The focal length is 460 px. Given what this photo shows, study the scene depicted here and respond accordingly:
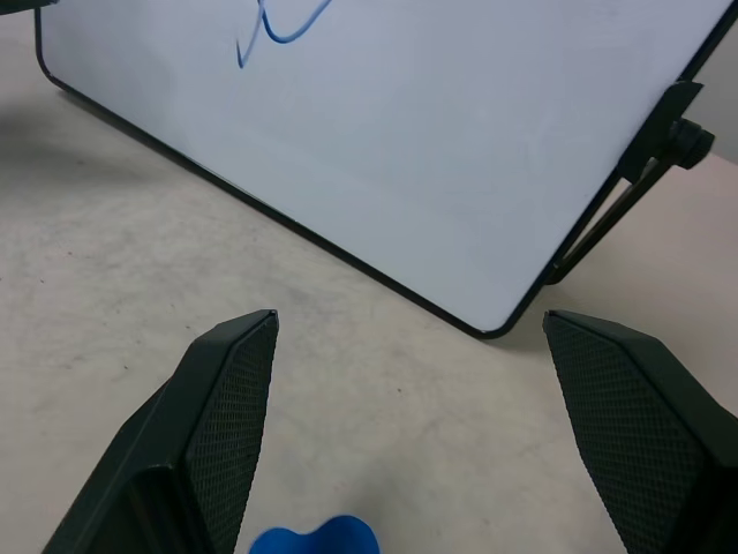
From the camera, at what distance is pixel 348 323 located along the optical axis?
0.690 feet

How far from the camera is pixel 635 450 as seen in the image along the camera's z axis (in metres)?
0.07

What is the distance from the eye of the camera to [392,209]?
21.7cm

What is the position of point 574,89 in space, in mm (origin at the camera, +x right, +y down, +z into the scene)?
(81, -71, 172)

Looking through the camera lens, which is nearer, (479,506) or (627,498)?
(627,498)

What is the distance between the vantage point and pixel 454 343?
0.716 ft

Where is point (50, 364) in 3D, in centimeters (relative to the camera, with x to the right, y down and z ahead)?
(-11.1, 3.1, 15.9)

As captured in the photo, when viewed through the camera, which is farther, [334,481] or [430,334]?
[430,334]

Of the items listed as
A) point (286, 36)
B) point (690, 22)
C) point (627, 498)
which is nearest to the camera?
point (627, 498)

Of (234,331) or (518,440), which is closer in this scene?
(234,331)

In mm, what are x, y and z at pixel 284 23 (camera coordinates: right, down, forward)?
(-36, -114, 204)

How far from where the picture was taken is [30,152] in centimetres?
23.6

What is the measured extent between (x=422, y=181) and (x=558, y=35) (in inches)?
3.00

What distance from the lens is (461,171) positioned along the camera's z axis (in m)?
0.20

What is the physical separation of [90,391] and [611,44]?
8.73 inches

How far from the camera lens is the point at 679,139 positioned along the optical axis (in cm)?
19.6

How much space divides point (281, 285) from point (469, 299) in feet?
0.30

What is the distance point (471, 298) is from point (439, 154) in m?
0.07

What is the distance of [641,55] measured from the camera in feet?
0.53

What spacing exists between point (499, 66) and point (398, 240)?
87 mm

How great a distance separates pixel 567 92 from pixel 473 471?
0.490 ft

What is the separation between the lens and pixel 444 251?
0.21m

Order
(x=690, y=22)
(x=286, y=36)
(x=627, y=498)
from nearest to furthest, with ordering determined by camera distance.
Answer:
(x=627, y=498) < (x=690, y=22) < (x=286, y=36)
